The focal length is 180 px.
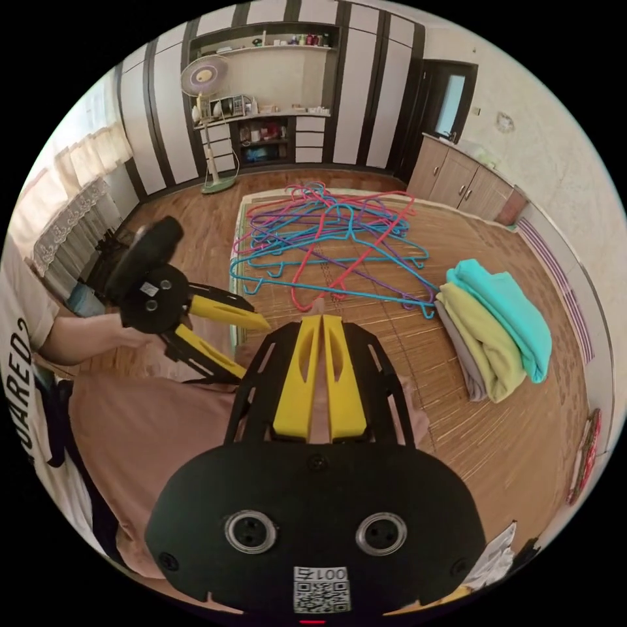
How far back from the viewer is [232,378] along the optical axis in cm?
16.4

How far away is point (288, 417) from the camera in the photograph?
2.43 inches

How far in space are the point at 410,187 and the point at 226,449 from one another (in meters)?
2.262

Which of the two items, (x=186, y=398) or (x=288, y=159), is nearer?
(x=186, y=398)

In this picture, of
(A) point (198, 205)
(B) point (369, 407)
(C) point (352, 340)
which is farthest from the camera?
(A) point (198, 205)

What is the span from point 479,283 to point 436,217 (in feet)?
1.682

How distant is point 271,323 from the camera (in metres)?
0.298

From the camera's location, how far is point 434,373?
0.907ft

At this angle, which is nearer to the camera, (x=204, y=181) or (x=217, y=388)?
(x=217, y=388)

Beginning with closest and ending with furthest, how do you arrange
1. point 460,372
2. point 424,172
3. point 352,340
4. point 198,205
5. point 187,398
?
point 352,340 → point 187,398 → point 460,372 → point 424,172 → point 198,205

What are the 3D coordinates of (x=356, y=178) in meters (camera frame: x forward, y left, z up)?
(1.925, -0.518, 1.807)

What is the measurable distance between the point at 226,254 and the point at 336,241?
986 millimetres

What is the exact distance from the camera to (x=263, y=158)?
1.752m

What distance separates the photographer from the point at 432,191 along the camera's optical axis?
124.3 centimetres

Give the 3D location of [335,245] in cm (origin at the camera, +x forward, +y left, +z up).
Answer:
(40.4, -4.5, 17.0)

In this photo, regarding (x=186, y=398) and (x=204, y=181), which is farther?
(x=204, y=181)

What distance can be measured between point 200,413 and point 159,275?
0.168m

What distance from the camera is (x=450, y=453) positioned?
20.7 centimetres

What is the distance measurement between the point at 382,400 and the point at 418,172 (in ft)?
7.080

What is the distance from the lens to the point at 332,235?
0.402 meters

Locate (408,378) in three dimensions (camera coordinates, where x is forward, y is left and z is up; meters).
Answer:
(0.263, -0.148, -0.095)

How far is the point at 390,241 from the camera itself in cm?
42.7

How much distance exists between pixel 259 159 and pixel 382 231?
7.945ft
